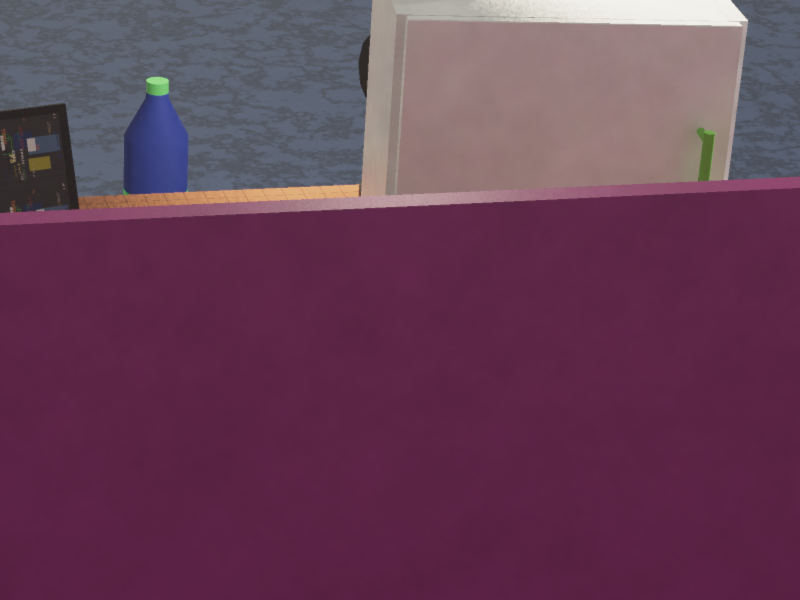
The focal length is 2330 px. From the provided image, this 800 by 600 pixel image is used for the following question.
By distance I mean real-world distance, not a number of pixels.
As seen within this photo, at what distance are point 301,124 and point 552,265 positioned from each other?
3897 millimetres

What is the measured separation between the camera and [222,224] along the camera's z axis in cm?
148.3

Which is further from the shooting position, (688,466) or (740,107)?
(740,107)

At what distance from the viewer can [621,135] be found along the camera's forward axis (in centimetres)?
222.9

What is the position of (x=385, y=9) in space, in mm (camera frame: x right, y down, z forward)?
(-14, -279, 2240)

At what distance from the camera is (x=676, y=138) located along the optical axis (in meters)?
2.238

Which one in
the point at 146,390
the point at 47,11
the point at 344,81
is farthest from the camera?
the point at 47,11

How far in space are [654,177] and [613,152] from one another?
0.164ft

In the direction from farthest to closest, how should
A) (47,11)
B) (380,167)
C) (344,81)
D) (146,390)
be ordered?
(47,11), (344,81), (380,167), (146,390)

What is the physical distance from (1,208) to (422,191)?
0.400 metres

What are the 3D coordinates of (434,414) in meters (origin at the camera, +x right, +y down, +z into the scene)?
(0.023, 0.078, 1.584)

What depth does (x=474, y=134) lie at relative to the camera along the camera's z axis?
86.97 inches

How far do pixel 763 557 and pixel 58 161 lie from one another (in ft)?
2.804

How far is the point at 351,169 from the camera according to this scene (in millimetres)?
5179

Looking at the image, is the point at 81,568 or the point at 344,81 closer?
the point at 81,568

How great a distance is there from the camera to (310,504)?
1587mm

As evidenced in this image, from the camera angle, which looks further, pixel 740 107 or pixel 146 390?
pixel 740 107

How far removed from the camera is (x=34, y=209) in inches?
87.57

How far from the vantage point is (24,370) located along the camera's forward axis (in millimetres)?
1488

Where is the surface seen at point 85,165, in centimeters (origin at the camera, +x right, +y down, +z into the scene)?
(-68.9, -29.5, 510.1)

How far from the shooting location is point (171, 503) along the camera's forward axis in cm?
155.7

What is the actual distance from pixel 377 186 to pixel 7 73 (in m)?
3.484

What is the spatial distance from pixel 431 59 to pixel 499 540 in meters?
0.662
